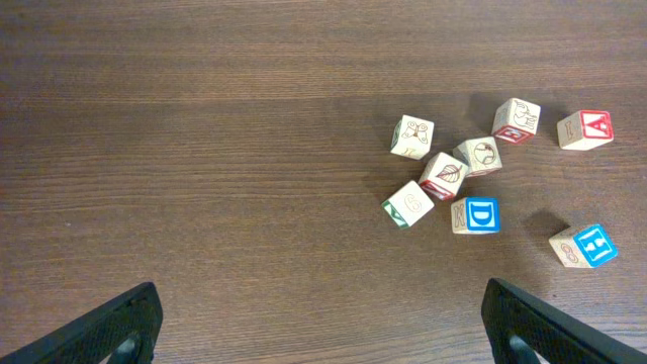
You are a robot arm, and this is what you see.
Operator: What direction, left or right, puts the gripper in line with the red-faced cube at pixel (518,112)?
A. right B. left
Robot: A
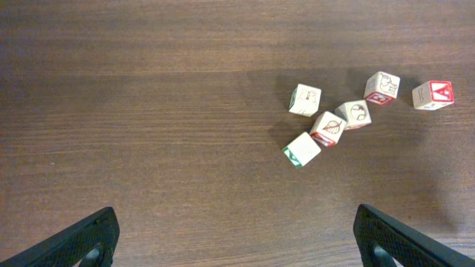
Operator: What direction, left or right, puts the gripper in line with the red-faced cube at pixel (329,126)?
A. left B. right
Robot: B
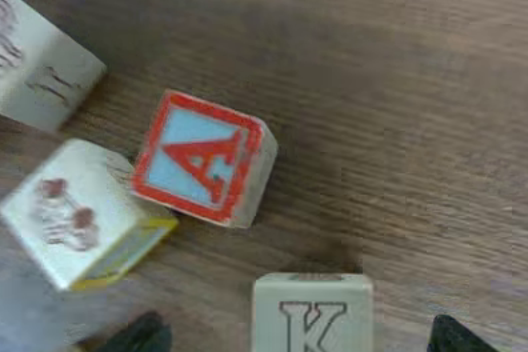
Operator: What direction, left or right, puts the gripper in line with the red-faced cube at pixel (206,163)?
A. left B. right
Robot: A
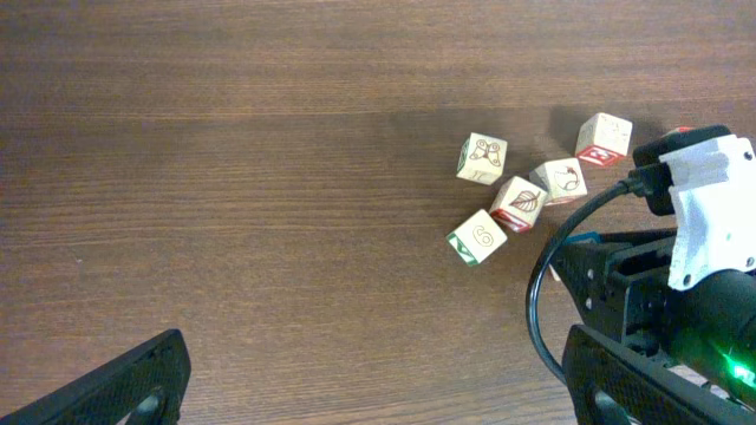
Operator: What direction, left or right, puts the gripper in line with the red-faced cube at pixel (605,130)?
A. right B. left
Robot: A
